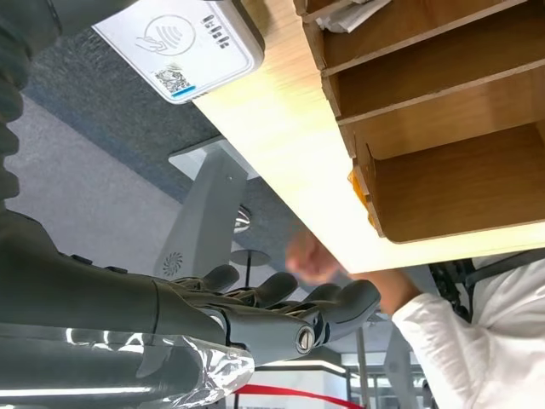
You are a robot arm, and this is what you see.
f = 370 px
Tell me the distance from the viewpoint to the spot at pixel (244, 42). (Unit: inches) Reply in plain English.
=> 9.2in, roughly.
quick q: the spot at pixel (513, 172) farther from cam than the spot at pixel (415, 19)? (Y/N)
=> Y
Please report the distance between the lens and the spot at pixel (370, 95). (Unit: inches) Reply in plain English.
=> The spot at pixel (370, 95) sits about 7.4in away.
Find the distance between the spot at pixel (513, 172) and the spot at pixel (295, 86). (Unit: inches) Reply in plain English.
=> 6.7in or so.
i need the depth for the spot at pixel (295, 86)
(Unit: inches) Reply in plain English.
=> Estimated at 11.9in.
